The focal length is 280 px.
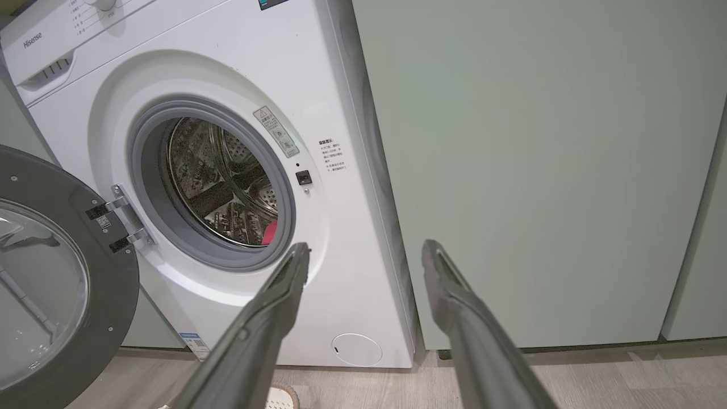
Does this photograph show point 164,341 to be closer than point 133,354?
Yes

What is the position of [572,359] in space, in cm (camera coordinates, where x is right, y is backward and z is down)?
(44.2, -56.8, 32.9)

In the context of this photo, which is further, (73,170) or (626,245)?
(73,170)

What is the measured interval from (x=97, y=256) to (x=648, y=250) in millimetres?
932

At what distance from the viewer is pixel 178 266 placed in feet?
2.025

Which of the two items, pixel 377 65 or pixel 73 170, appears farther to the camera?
pixel 73 170

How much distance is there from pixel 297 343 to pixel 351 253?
1.016 feet

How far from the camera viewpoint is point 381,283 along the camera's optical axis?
1.657 feet

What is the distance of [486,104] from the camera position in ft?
1.159

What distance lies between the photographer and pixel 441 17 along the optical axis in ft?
1.050

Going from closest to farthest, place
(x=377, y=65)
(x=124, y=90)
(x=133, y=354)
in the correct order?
(x=377, y=65) → (x=124, y=90) → (x=133, y=354)

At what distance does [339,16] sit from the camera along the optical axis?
35.0cm

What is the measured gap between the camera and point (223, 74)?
0.399m

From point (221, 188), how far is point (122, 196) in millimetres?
282

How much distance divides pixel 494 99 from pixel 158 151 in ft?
1.967

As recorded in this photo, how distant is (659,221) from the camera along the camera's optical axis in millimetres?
382

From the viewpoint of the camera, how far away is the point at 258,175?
86.7 cm

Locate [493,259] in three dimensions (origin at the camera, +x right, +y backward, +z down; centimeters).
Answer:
(21.4, -45.1, 9.0)

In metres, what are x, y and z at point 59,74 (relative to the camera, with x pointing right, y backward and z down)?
(-0.518, -0.443, -0.222)

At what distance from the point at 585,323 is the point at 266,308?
616 millimetres

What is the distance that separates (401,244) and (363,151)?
18.9cm

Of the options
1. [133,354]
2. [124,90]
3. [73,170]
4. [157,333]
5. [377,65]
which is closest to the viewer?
[377,65]

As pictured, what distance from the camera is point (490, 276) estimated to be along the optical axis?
18.39 inches
